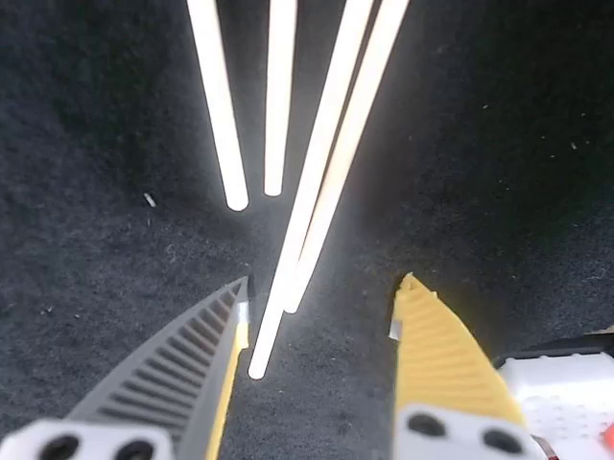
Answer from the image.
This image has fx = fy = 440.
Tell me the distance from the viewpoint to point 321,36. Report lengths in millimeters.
It's roughly 111 millimeters from the lens.
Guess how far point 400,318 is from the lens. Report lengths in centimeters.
It's roughly 10.9 centimeters from the lens.
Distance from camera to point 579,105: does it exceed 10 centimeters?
yes
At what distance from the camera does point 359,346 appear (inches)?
The camera is 6.5 inches from point 359,346.
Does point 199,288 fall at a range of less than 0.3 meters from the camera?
yes
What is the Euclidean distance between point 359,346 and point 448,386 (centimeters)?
Somewhere around 8.3 centimeters.
